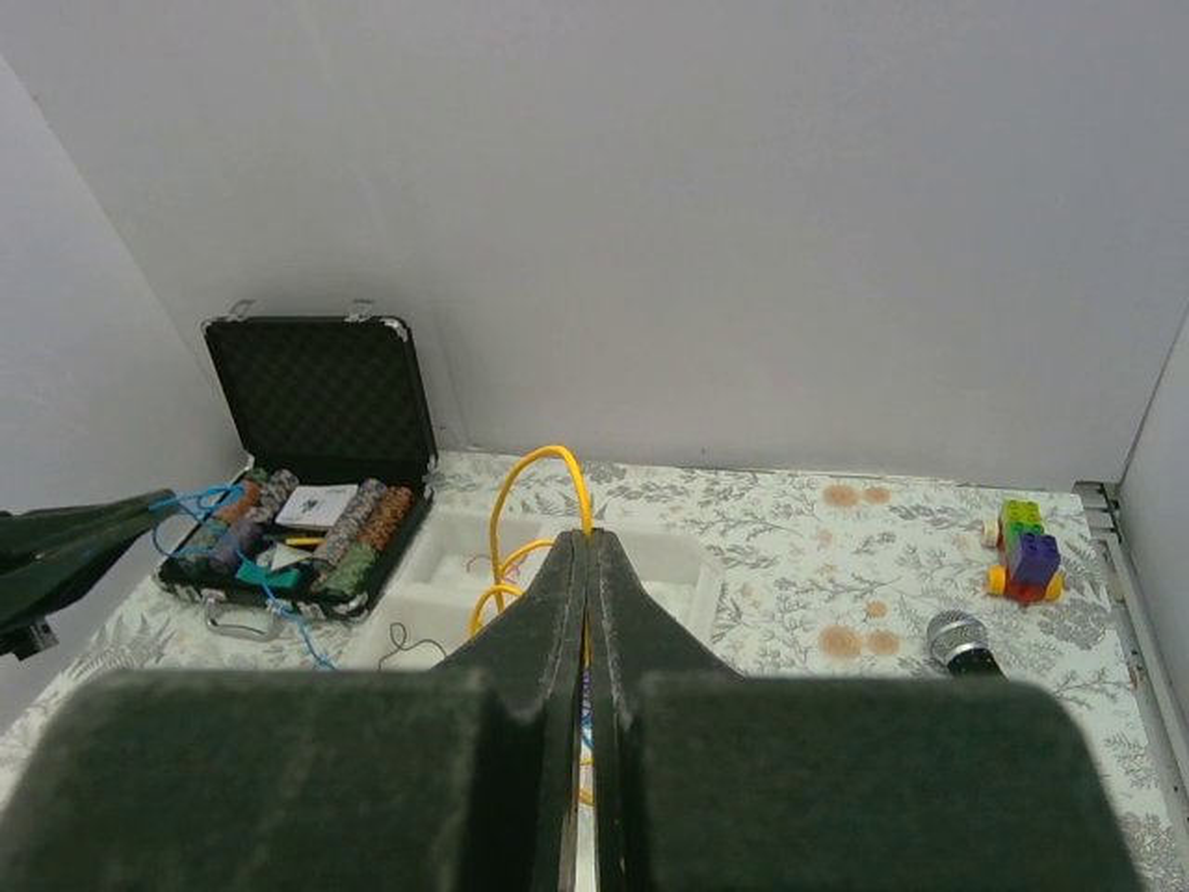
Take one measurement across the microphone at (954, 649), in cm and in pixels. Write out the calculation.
Actual size: about 4.9 cm
Edge pixels: (934, 657), (988, 638)
Size in pixels = sqrt((988 - 934)^2 + (657 - 638)^2) = 57 px
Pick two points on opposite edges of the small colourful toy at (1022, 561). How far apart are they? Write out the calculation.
Actual size: about 10.5 cm
Edge pixels: (1018, 502), (1026, 605)
Size in pixels = sqrt((1026 - 1018)^2 + (605 - 502)^2) = 103 px
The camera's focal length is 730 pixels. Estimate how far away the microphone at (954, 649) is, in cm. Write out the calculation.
Distance from the camera = focal length * actual size / size in pixels = 730 * 4.9 / 57 = 62.8 cm
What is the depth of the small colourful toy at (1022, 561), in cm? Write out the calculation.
Distance from the camera = focal length * actual size / size in pixels = 730 * 10.5 / 103 = 74.4 cm
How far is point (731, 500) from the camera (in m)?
0.88
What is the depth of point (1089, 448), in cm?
78.3
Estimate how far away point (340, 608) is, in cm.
80.3
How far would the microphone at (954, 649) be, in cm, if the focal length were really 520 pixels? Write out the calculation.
Distance from the camera = focal length * actual size / size in pixels = 520 * 4.9 / 57 = 44.7 cm
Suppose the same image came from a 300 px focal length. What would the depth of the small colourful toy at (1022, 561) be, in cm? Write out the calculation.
Distance from the camera = focal length * actual size / size in pixels = 300 * 10.5 / 103 = 30.6 cm
